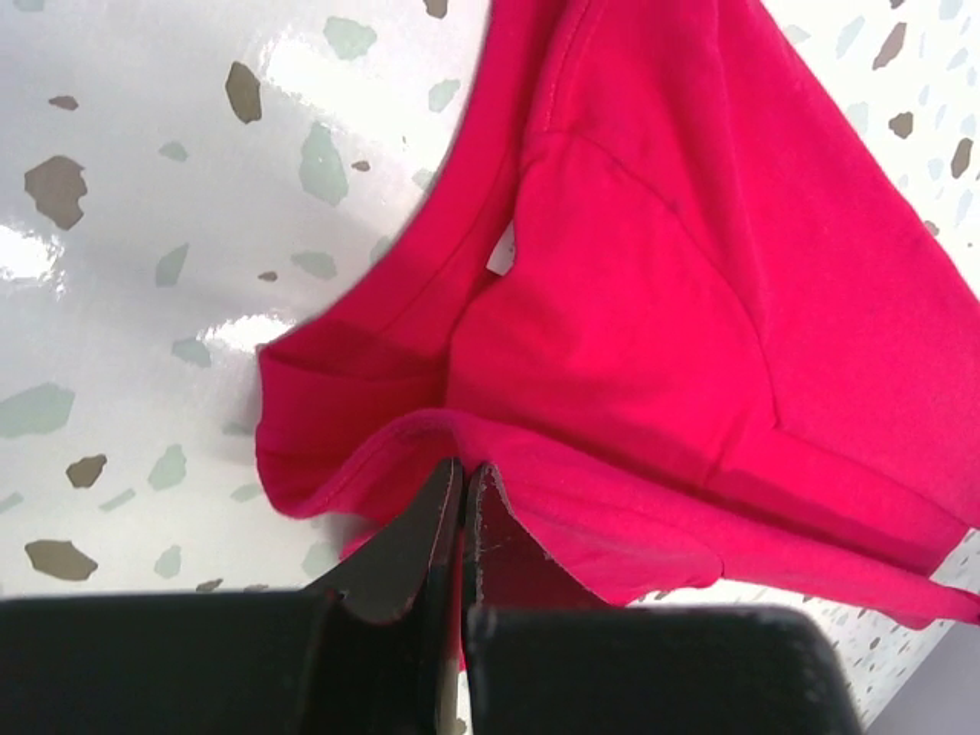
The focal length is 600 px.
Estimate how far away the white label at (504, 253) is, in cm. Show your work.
Real span ~ 1.4 cm
Opposite edges: (495, 273), (514, 234)
Apparent span = sqrt((514 - 495)**2 + (273 - 234)**2) = 43 px
Depth = focal length * real span / apparent span = 600 * 1.4 / 43 = 19.5 cm
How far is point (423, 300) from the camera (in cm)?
19.8
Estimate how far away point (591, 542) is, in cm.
26.5
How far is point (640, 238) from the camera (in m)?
0.223
